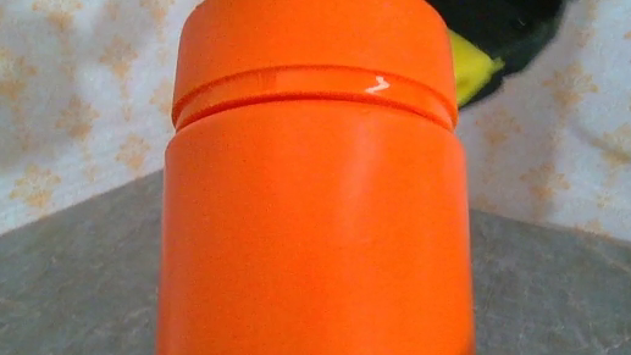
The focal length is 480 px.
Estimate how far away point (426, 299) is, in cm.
6.4
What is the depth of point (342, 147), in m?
0.061
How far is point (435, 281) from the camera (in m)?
0.065
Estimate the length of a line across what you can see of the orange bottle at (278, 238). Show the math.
Actual size ≈ 4.6 cm
Opposite edges: (164, 238), (468, 238)
Apparent size = 468 - 164 = 304 px
